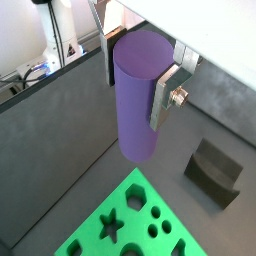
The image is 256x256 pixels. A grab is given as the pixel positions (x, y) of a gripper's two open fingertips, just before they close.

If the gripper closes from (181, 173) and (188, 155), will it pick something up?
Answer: No

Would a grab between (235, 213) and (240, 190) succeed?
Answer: No

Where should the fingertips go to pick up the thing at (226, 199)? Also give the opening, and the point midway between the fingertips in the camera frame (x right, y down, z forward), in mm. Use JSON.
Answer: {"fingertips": [[211, 199], [217, 178]], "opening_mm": 54, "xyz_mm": [231, 116, 403]}

